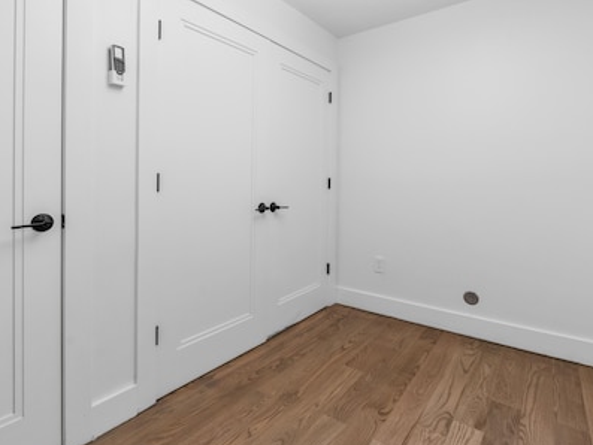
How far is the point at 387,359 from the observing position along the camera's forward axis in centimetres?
221

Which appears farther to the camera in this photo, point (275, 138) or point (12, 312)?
point (275, 138)

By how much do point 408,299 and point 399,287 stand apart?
0.12 metres

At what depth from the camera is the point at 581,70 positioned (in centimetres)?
185

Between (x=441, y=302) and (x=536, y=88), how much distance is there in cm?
170

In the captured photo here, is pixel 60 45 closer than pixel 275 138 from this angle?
Yes

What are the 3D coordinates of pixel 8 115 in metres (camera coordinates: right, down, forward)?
(-1.07, -0.41, 1.28)

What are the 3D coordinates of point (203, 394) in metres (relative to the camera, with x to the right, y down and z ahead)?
(-0.48, 0.90, 1.93)

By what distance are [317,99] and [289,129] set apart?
484 millimetres

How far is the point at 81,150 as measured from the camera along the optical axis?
1.45 meters

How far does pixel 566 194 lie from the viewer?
6.56ft

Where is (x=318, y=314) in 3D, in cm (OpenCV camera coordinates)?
(22, 77, 298)

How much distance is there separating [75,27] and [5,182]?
69 centimetres

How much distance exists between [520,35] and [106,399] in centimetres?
322

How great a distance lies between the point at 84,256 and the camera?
1.52 metres

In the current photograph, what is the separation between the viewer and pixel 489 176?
7.46ft

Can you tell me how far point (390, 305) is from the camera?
2849mm

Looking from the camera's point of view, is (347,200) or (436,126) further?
(347,200)

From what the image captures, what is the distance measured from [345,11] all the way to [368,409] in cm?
272

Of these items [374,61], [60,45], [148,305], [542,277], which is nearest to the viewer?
[60,45]

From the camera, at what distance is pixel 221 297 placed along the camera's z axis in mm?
2182

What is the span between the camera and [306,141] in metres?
2.71

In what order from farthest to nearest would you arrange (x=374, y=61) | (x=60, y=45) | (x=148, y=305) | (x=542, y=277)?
1. (x=374, y=61)
2. (x=542, y=277)
3. (x=148, y=305)
4. (x=60, y=45)
